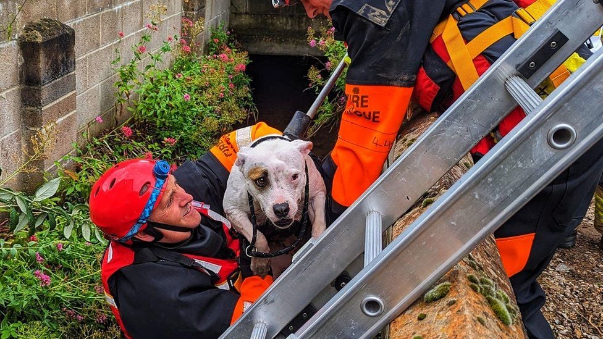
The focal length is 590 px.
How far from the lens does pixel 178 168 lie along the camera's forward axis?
12.5 feet

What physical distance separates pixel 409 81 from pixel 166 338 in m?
1.69

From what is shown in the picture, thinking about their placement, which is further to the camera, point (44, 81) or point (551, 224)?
point (44, 81)

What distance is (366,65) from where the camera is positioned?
2.64 meters

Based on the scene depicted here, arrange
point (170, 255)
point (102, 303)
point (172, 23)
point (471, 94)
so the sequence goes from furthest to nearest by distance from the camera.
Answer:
point (172, 23) > point (102, 303) > point (170, 255) > point (471, 94)

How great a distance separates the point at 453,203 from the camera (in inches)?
60.4

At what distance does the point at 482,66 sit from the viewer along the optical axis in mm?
2480

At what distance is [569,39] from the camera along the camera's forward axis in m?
2.08

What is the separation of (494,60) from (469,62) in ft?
0.33

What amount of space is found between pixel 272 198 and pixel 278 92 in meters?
7.10

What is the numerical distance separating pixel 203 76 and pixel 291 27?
9.81ft

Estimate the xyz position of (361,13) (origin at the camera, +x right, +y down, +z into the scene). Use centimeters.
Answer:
(26, -67, 254)

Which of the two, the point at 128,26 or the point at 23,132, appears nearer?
the point at 23,132

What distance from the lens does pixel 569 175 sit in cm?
250

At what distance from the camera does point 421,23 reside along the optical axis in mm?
2551

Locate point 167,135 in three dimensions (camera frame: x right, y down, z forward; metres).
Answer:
(-1.54, -0.39, 6.82)

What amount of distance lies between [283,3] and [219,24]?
6364 mm

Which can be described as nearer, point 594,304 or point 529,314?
point 529,314

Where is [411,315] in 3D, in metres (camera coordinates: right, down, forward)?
(0.32, 0.42, 1.71)

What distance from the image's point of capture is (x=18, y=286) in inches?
144

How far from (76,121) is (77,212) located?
1594mm

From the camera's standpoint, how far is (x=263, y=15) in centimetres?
1007

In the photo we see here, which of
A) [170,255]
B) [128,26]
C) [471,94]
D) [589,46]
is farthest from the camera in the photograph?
[128,26]
